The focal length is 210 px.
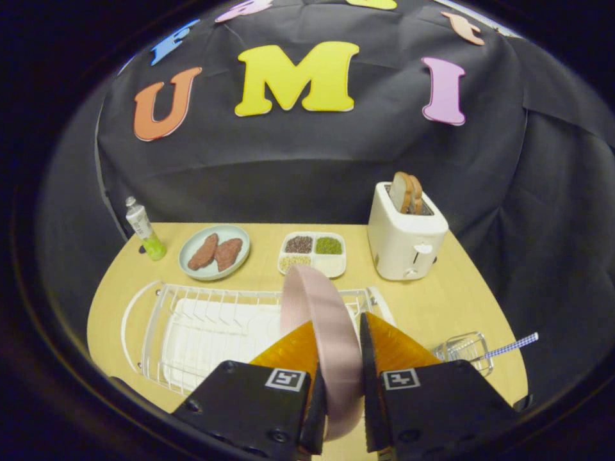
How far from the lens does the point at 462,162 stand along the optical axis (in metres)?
0.515

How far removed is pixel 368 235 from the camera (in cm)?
54.9

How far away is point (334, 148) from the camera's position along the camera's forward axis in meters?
0.551

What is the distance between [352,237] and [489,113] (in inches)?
28.00

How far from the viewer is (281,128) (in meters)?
0.519

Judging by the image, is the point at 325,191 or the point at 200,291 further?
the point at 325,191

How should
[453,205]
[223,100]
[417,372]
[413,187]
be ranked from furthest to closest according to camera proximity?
1. [453,205]
2. [223,100]
3. [413,187]
4. [417,372]

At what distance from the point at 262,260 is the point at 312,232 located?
0.551 feet

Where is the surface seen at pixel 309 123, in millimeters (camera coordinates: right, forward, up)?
(-11, 508, 342)

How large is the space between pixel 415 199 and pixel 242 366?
423 millimetres

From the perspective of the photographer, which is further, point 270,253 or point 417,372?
point 270,253

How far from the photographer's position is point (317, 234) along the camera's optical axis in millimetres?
579

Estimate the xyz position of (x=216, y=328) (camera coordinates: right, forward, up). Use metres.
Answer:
(-0.189, 0.332, -0.213)

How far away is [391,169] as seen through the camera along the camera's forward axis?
572mm

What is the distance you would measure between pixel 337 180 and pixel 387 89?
1.191 ft

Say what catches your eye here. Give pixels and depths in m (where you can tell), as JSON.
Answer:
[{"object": "small wire basket", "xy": [466, 351]}, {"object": "wooden desk", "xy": [437, 301], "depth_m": 0.355}, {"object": "checked-handled spoon", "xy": [511, 346]}, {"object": "white wire dish rack", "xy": [213, 326]}]

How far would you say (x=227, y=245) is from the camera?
54.8 centimetres

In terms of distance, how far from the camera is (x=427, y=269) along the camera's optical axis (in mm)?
388
